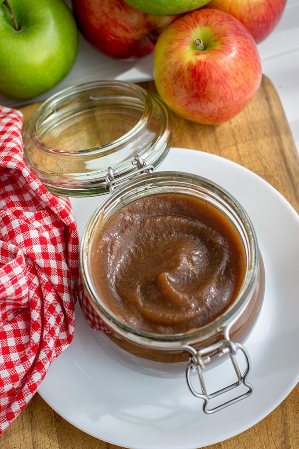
[request] Exceeds 5.8 inches in width: the red and yellow apple at (206, 66)?
[reply] No
[request] From the camera's point of view, which is nearer: the red and yellow apple at (206, 66) or the jar rim at (219, 319)?
[reply] The jar rim
[request] Tell me the actual length of the glass jar at (193, 339).
[reply] 5.5 inches
